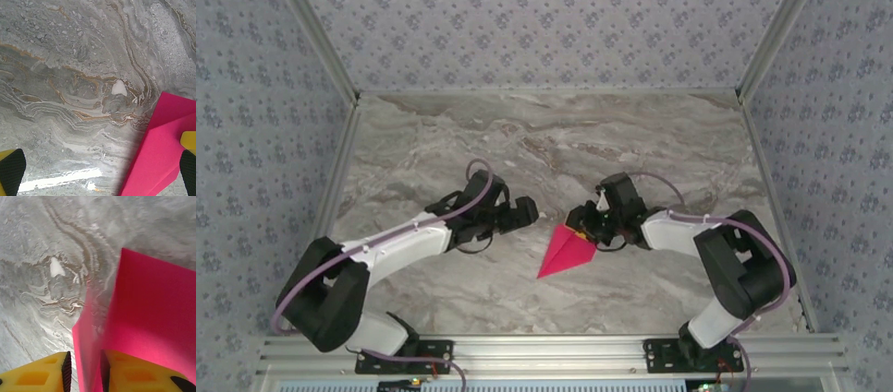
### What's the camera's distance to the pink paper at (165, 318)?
about 0.096 m

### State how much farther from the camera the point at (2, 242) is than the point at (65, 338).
about 0.047 m

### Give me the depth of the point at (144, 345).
about 0.110 m

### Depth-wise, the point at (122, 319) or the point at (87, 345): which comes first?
the point at (122, 319)

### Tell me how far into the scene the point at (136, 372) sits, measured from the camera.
about 0.073 m

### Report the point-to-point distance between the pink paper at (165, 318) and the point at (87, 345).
about 0.076 m

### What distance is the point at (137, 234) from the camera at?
about 0.094 m

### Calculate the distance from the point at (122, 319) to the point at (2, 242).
about 0.193 m

